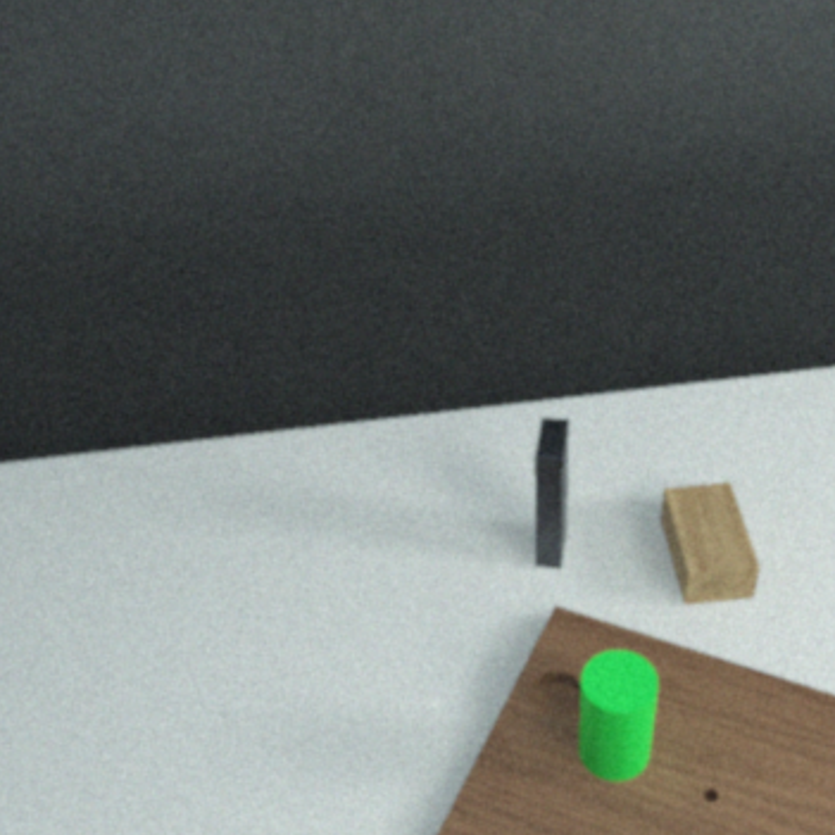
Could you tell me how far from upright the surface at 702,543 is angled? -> 90°
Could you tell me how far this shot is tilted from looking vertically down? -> 49°
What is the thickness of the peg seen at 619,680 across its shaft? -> 1.4in
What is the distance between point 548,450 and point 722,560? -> 4.6in
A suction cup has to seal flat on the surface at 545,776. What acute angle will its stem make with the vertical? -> 0°
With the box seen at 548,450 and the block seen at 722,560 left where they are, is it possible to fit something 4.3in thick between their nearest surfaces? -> No
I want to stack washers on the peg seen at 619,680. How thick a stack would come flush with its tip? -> 2.4in
